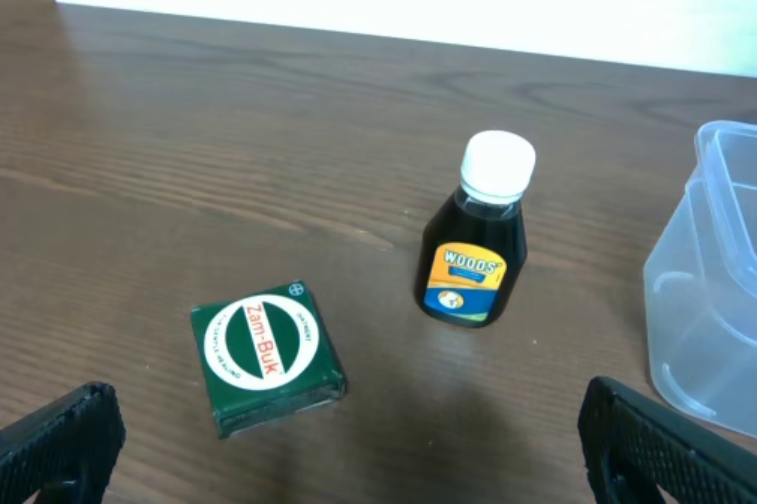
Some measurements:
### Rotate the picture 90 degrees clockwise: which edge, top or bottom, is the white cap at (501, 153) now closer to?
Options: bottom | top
bottom

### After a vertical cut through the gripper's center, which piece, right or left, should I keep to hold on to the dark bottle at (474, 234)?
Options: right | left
right

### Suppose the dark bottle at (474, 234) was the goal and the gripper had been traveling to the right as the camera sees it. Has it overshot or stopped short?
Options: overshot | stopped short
stopped short

